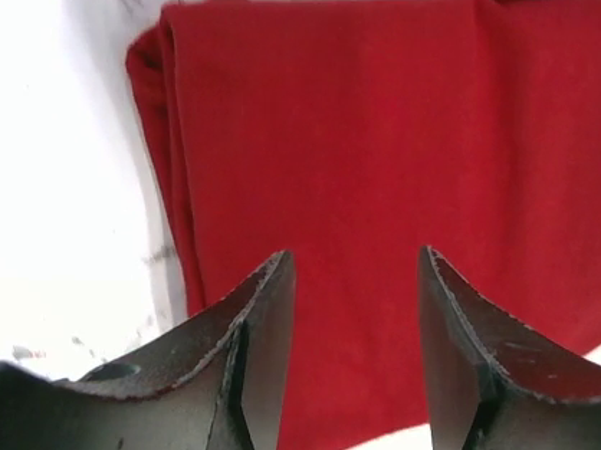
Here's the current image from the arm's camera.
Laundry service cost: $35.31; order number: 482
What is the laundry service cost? $35.31
Tell me how far into the scene the spot @ 421,174 sits, measured from the camera. (Unit: mm) The camera is 238 millimeters from the spot @ 421,174.
Estimate the real-world distance between the white marbled tabletop @ 20,174 and the spot @ 421,174. (Unit: mm) About 153 millimeters, straight-line.
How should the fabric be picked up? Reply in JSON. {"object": "fabric", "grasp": "pinch a folded edge", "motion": "lift slowly to keep the folds in place"}
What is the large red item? It is a piece of folded red cloth.
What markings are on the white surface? The white surface has faint grey, marble-like streaks and patches.
